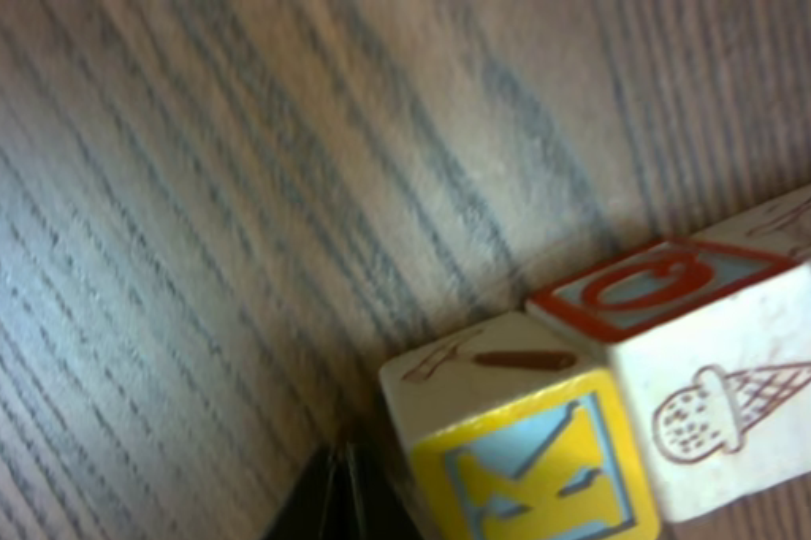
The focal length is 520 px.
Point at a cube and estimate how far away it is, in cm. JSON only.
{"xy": [507, 410], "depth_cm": 7.0}
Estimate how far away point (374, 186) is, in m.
0.092
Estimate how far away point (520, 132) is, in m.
0.091
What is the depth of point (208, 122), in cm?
8.9
